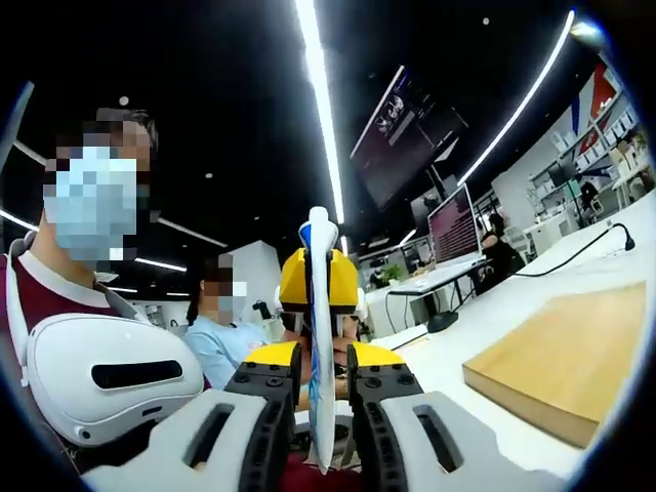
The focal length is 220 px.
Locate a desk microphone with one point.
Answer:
(627, 238)

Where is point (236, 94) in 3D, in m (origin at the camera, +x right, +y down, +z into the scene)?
(-0.921, -1.570, 1.708)

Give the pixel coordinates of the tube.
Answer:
(320, 308)

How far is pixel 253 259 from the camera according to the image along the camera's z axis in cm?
478.3

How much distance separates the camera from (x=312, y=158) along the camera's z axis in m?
2.99

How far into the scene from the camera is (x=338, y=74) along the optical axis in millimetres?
1836

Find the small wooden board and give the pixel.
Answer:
(563,359)

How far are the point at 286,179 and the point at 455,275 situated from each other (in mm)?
3160

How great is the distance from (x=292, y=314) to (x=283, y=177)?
331.8cm

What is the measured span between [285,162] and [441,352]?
10.043 ft

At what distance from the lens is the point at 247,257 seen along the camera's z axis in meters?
4.82

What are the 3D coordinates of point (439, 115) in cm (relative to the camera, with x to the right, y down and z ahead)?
(38.0, -43.4, 55.1)

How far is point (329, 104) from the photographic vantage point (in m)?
1.78

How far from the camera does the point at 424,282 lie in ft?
2.06

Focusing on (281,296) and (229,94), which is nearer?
(281,296)

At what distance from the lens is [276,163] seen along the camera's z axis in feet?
9.53

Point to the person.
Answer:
(71,277)

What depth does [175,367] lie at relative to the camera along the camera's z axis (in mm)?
113

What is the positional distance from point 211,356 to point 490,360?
57.2 centimetres

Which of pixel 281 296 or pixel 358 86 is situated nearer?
pixel 281 296
